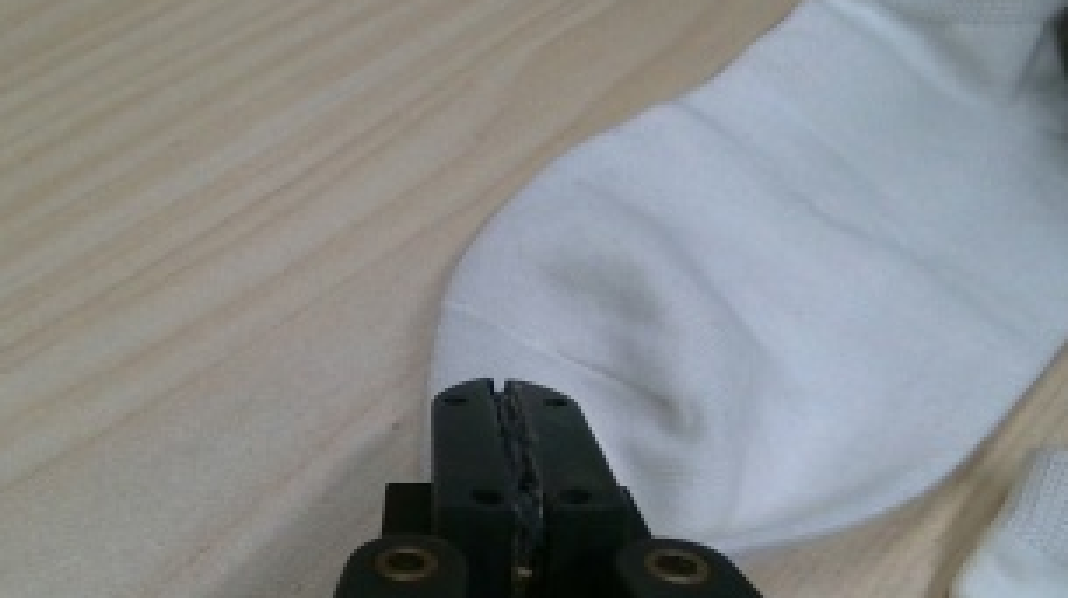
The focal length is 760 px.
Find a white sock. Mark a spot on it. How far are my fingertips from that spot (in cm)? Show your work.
Where the fingertips would meet: at (499, 459), depth ≈ 11.4 cm
White sock: at (803, 267), depth ≈ 13.6 cm
Ahead = object depth - fingertip depth = 13.6 - 11.4 = 2.2 cm
Right of the fingertips ≈ 5.7 cm
Down from the fingertips ≈ -3.3 cm
Total distance = sqrt(ahead^2 + right^2 + down^2) = sqrt(2.2^2 + 5.7^2 + (-3.3)^2) = 6.9 cm
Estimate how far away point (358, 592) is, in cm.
6.5
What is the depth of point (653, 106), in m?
0.15
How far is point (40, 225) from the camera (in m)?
0.13
